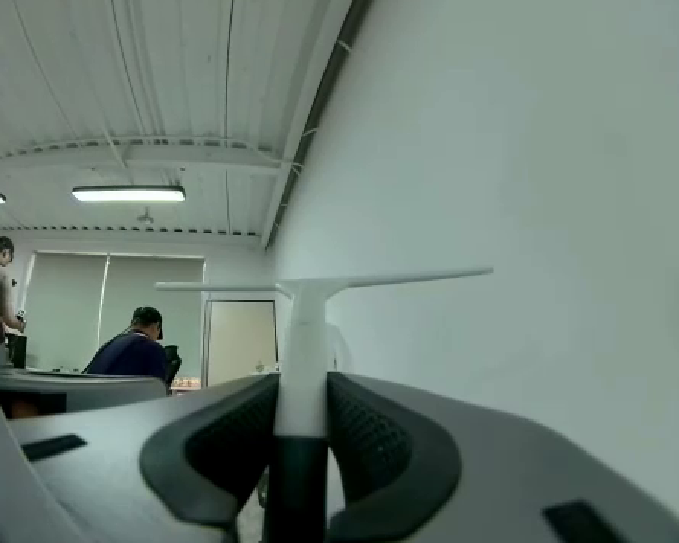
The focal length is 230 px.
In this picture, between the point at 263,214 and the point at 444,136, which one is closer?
the point at 444,136

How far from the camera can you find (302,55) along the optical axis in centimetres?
121.2

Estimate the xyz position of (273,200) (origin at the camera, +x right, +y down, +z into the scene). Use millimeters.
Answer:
(-756, -835, 2535)

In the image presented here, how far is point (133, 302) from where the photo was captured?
2842 mm

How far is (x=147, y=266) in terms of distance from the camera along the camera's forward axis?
121.74 inches

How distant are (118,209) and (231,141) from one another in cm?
233.3

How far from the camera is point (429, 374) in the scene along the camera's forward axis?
24.18 inches

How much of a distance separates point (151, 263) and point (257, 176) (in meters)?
2.582

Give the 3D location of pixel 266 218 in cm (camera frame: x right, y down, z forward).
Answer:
(-103.0, -75.0, 309.1)

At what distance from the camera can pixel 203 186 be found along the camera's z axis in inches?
93.68

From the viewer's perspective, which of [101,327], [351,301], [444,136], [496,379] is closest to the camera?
[496,379]

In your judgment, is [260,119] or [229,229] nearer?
[260,119]

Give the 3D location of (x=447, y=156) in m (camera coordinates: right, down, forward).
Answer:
(0.311, -0.314, 0.585)

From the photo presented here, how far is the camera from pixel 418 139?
687 millimetres

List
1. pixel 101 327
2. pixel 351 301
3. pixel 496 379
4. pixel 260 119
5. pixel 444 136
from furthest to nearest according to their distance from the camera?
pixel 101 327
pixel 260 119
pixel 351 301
pixel 444 136
pixel 496 379

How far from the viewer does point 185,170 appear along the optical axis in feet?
6.668

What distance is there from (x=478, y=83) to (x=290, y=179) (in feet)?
7.329

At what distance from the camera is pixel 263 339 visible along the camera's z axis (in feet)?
10.253

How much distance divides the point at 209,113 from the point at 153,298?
10.041ft

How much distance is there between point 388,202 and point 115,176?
9.923 ft

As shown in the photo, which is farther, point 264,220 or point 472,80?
point 264,220

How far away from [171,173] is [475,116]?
2.767 metres

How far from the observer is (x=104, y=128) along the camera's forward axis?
3.836 feet
